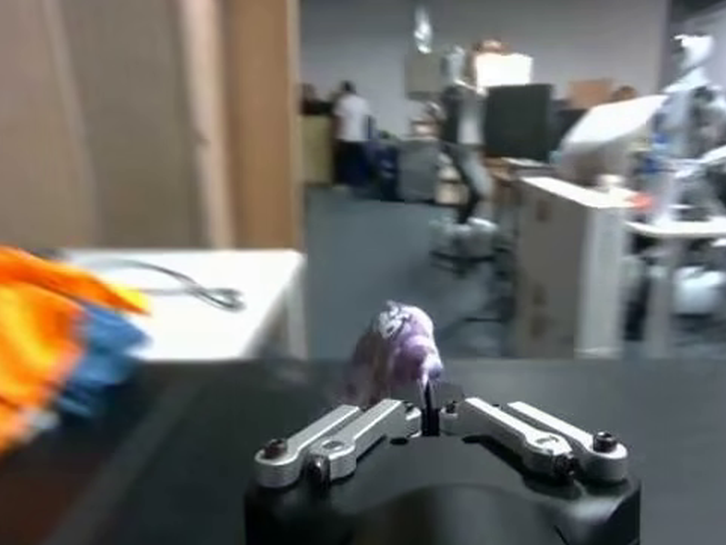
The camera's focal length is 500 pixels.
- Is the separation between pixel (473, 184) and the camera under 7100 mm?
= Yes.
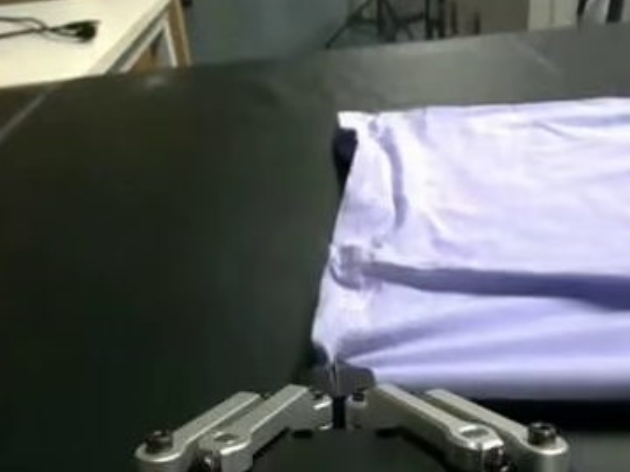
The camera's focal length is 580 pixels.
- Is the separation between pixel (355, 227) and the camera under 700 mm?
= Yes.
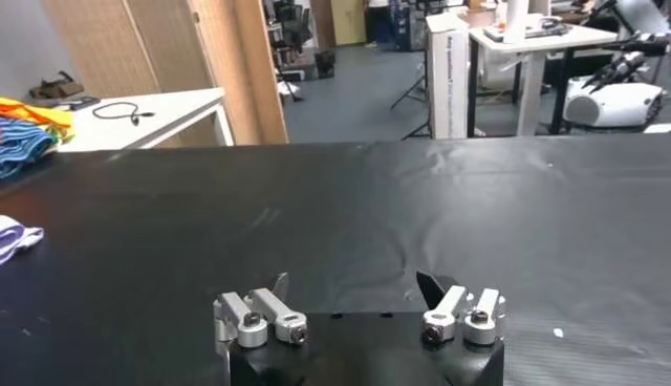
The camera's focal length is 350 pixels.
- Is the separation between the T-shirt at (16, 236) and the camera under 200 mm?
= No.
